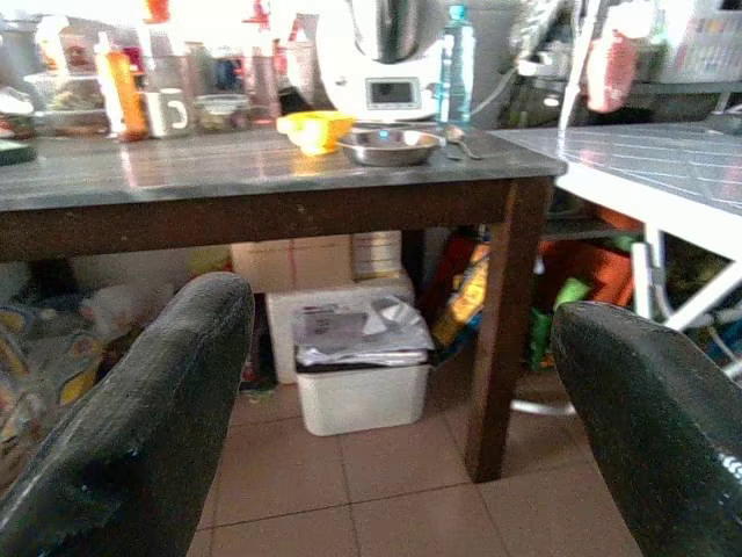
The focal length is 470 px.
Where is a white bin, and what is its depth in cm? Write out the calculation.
Pixel: (361, 371)
Edge pixels: (301, 405), (426, 396)
Size in the image = sqrt((426 - 301)^2 + (405 - 396)^2) = 125 px
Actual size: about 29.9 cm
Depth = focal length * actual size / size in the image = 470 * 29.9 / 125 = 112.4 cm
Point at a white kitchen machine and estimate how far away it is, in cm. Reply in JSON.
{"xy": [388, 64], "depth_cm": 102.3}
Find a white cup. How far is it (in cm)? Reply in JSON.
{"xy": [166, 113], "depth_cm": 87.8}
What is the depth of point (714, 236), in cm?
48.1
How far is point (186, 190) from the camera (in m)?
0.602
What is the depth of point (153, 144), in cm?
84.8
